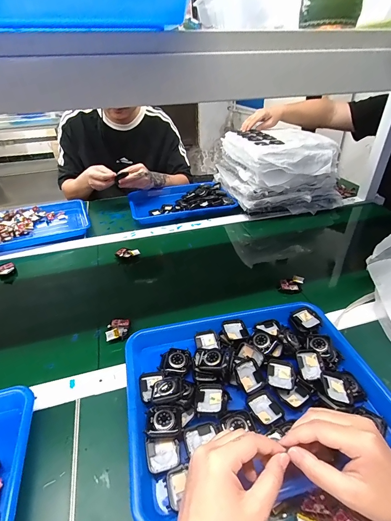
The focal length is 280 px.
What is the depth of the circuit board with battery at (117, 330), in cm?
49.6
